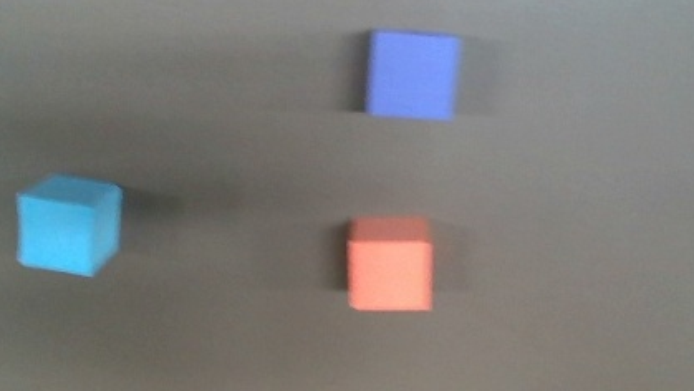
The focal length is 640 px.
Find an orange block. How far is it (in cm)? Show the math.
Pixel: (390, 247)
Endpoints: (390, 217), (390, 310)
Size in the image = 310 - 217 = 93 px
True size ≈ 7.9 cm
Depth = focal length · true size / size in the image = 640 · 7.9 / 93 = 54.4 cm
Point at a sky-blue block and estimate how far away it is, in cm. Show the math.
Pixel: (67, 214)
Endpoints: (18, 220), (119, 229)
Size in the image = √((119 - 18)² + (229 - 220)²) = 101 px
True size ≈ 8.0 cm
Depth = focal length · true size / size in the image = 640 · 8.0 / 101 = 50.7 cm
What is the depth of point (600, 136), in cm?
53.6
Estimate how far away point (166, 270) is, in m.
0.591
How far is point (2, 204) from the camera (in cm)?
57.4
